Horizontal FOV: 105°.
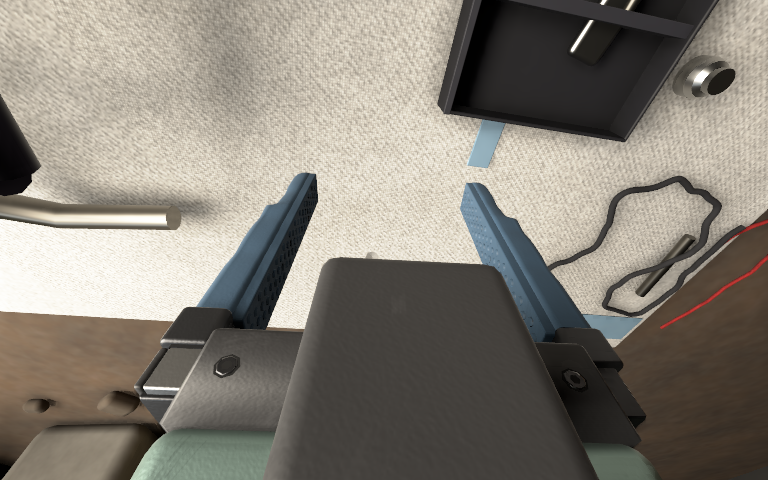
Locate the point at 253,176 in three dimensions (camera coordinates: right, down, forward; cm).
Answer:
(-23.2, -11.3, 52.9)

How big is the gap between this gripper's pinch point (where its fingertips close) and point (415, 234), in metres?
0.463

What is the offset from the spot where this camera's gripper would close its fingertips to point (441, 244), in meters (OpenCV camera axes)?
(0.121, 0.037, 0.478)

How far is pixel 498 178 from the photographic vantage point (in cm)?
55.3

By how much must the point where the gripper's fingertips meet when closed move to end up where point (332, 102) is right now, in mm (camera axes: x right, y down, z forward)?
(-83, -185, 294)

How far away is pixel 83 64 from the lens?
0.416 metres

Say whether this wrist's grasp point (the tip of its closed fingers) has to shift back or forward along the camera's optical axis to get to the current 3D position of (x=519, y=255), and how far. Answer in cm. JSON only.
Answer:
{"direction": "back", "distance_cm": 5.8}

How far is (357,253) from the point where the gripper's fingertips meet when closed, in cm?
49.0

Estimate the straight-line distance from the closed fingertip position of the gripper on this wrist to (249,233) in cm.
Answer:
8.1

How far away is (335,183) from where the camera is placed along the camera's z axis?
1.787 feet

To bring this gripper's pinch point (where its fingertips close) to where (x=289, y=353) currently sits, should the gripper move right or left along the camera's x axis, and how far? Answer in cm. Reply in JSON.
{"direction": "left", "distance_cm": 2.3}

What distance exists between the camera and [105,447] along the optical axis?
1.045m

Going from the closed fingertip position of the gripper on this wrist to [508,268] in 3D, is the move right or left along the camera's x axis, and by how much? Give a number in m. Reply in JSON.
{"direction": "right", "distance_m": 0.040}

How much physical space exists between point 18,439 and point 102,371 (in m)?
0.762

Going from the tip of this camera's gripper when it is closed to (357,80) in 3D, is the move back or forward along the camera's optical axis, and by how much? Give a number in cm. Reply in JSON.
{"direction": "forward", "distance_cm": 27.6}

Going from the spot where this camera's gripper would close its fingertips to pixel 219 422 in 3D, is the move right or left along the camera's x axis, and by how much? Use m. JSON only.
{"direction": "left", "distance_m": 0.030}

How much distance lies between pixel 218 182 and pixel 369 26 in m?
0.358

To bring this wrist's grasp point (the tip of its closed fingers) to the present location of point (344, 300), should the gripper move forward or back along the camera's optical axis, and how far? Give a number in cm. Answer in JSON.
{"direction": "back", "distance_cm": 12.4}

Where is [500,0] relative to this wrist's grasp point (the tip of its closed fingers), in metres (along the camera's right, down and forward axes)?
(0.143, -0.275, 0.210)

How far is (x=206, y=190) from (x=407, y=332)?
1.996ft
